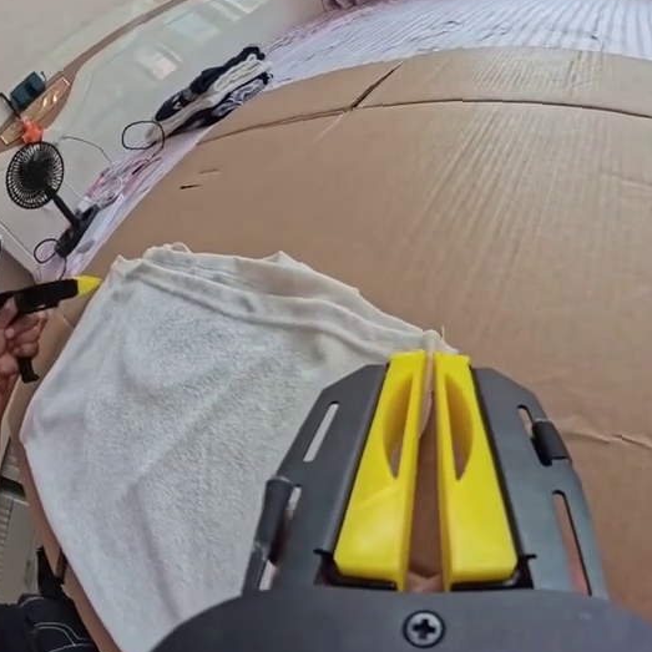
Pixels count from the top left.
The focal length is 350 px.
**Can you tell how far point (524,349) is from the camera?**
9.8 in, roughly.

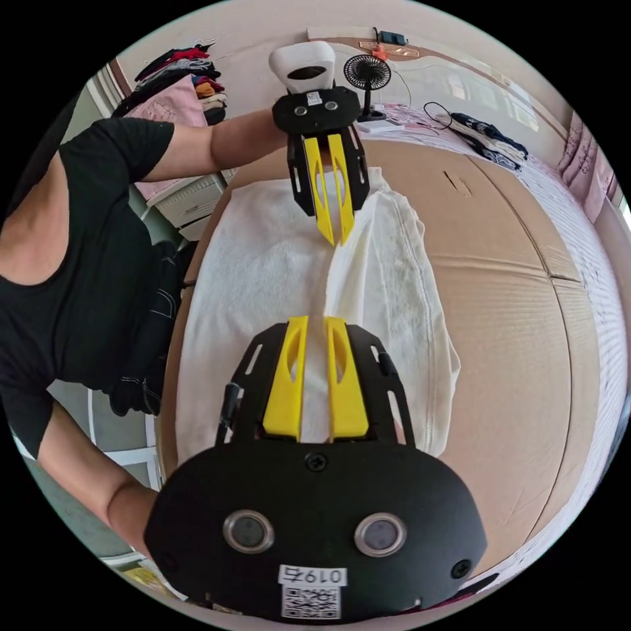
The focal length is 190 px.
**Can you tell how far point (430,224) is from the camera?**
13.7 in, roughly.

